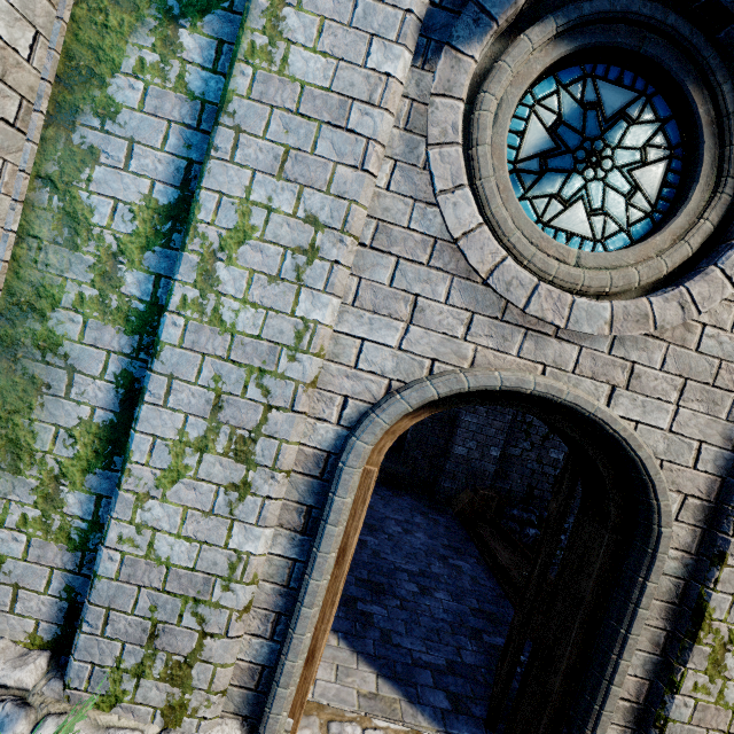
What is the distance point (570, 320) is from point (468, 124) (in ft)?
4.75

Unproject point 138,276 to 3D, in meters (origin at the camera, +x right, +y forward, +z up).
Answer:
(-1.46, 2.35, 0.58)

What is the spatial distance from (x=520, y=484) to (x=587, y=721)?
613 centimetres

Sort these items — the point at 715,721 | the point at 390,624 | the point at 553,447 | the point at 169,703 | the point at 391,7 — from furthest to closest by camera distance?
the point at 553,447 → the point at 390,624 → the point at 715,721 → the point at 169,703 → the point at 391,7

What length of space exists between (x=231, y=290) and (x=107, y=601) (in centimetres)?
206

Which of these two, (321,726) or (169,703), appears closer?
(169,703)

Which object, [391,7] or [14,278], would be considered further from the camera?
[14,278]

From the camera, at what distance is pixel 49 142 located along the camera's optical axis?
2275 millimetres

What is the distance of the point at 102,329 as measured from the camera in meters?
2.36

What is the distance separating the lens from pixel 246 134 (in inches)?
83.4

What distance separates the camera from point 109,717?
7.49 ft

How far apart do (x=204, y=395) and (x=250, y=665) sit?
1.84 metres

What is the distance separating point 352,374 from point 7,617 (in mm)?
2825

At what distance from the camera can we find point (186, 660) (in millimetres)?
2301

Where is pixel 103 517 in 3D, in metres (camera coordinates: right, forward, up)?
(-1.75, 2.43, -1.00)

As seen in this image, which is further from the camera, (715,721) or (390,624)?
(390,624)

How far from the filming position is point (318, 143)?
2.14m

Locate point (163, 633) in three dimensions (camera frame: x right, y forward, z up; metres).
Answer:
(-1.27, 2.29, -1.66)

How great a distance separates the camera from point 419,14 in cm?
214

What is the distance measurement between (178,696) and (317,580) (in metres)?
1.16

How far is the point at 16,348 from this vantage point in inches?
92.3

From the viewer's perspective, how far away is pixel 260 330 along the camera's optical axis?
2.19 meters

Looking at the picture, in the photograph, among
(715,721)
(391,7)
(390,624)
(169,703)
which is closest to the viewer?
(391,7)
